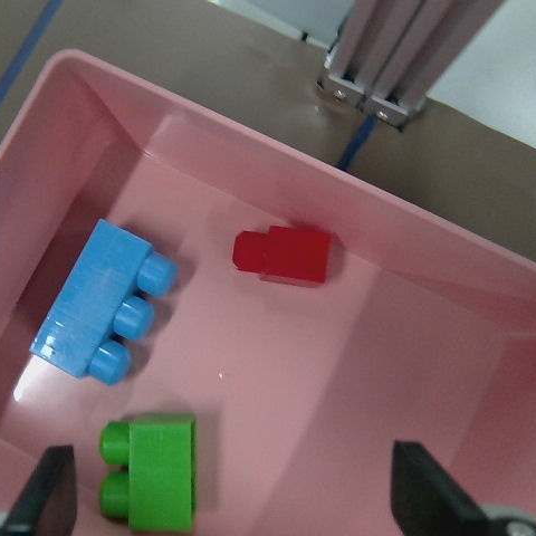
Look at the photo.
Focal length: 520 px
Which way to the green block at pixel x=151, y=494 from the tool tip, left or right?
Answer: left
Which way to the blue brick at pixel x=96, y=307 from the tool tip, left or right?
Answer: left
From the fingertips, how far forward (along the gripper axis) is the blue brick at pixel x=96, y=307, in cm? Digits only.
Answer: 17.7
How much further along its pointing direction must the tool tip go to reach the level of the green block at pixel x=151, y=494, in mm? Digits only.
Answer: 153
